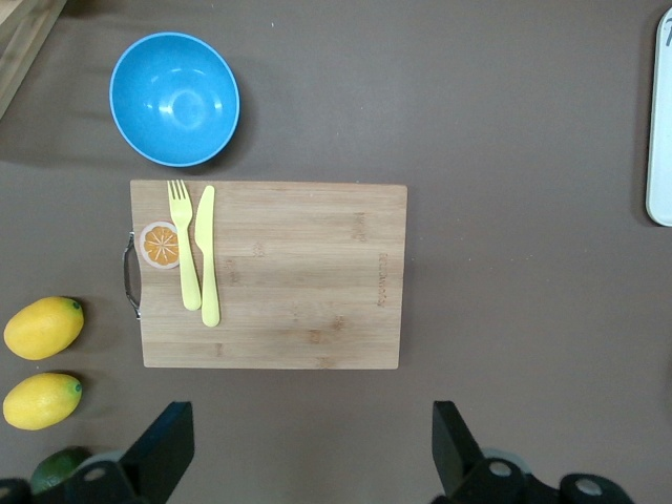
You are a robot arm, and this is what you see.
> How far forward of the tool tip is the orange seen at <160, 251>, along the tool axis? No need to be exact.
It's 33 centimetres.
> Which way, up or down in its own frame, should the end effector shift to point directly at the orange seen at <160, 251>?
Shift up.
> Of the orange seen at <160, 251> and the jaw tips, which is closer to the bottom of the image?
The jaw tips are closer to the bottom edge than the orange seen at <160, 251>.
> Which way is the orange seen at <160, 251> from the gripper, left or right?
For the orange seen at <160, 251>, it's left.
